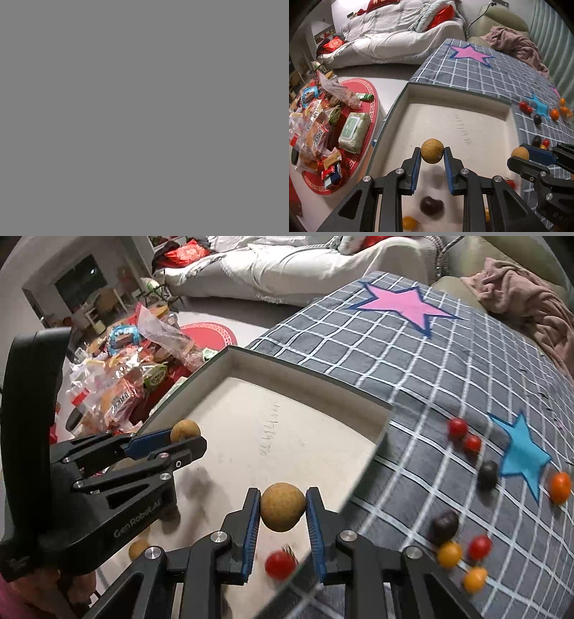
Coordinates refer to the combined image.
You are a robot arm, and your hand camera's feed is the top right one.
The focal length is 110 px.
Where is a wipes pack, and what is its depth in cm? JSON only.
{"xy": [354, 129], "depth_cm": 31.9}
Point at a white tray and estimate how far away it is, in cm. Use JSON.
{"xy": [485, 114], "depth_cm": 19.4}
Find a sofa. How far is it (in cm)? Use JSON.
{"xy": [399, 39], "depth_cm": 79.4}
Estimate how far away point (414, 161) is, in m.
0.092
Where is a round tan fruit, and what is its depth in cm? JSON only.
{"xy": [432, 153], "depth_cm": 10.6}
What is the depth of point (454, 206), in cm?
11.3
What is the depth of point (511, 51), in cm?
62.1
